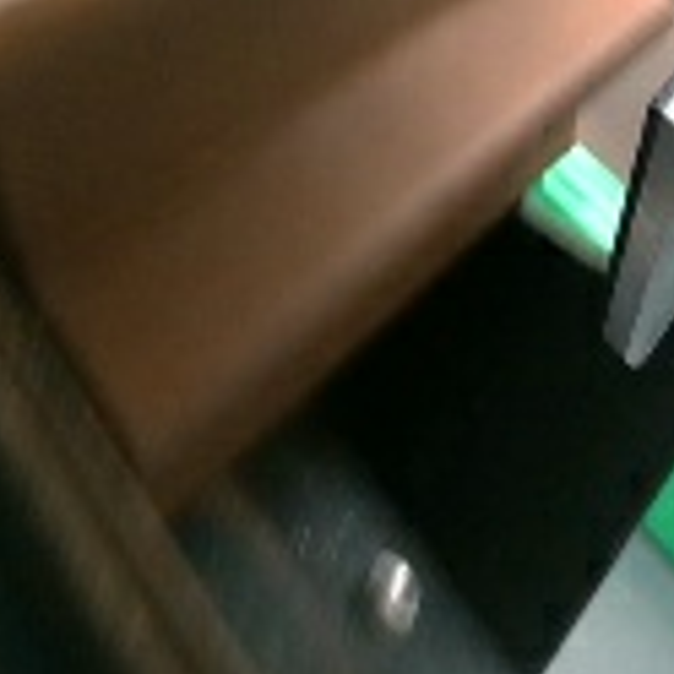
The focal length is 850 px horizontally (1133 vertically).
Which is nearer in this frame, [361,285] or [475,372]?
[361,285]

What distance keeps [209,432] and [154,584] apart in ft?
0.070

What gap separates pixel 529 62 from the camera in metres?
0.126

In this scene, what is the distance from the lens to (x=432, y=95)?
119 mm

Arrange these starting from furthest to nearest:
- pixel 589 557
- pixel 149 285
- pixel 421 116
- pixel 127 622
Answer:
1. pixel 589 557
2. pixel 421 116
3. pixel 149 285
4. pixel 127 622

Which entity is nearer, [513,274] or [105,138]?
[105,138]

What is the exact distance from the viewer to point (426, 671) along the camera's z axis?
0.138 metres

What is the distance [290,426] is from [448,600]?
0.123ft

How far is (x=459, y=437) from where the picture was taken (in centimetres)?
15.8

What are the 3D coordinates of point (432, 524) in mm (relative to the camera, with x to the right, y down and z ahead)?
(18, 26, 162)

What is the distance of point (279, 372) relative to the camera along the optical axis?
0.328 ft

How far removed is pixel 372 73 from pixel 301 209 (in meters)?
0.022

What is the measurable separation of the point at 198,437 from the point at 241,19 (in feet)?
0.122

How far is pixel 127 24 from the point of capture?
0.090 meters

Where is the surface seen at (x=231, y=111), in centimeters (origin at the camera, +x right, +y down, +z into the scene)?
(-1.3, -2.1, 10.3)

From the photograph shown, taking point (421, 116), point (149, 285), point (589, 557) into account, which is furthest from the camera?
point (589, 557)

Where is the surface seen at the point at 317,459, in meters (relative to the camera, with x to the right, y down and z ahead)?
(-0.003, 0.017, 0.160)

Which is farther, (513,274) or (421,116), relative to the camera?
(513,274)

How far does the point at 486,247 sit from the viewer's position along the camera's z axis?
15.3cm

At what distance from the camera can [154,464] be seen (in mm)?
89

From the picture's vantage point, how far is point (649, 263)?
0.126 metres
